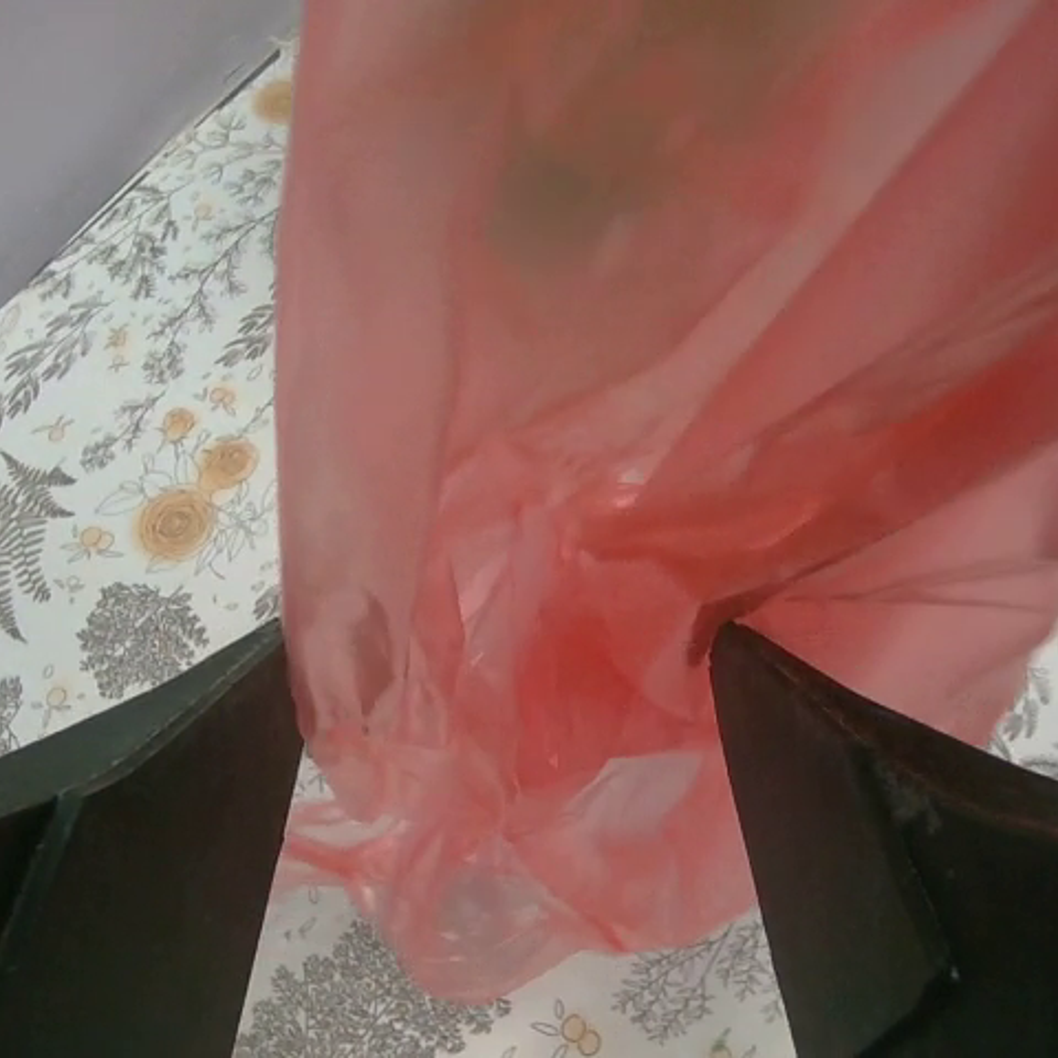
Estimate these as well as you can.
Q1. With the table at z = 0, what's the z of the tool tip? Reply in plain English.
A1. I'd estimate 0.248 m.

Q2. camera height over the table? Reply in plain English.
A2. It's 0.393 m up.

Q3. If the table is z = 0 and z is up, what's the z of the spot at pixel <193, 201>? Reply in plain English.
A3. Its height is 0.000 m.

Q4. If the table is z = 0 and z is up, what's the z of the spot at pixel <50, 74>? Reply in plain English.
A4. Its height is 0.065 m.

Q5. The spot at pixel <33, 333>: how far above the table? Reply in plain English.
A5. Its height is 0.000 m.

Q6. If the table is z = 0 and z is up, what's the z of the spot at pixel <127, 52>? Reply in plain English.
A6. It's 0.046 m up.

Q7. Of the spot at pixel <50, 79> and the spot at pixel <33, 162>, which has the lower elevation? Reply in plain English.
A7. The spot at pixel <33, 162> is lower.

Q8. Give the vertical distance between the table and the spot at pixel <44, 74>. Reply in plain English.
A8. It's 0.066 m up.

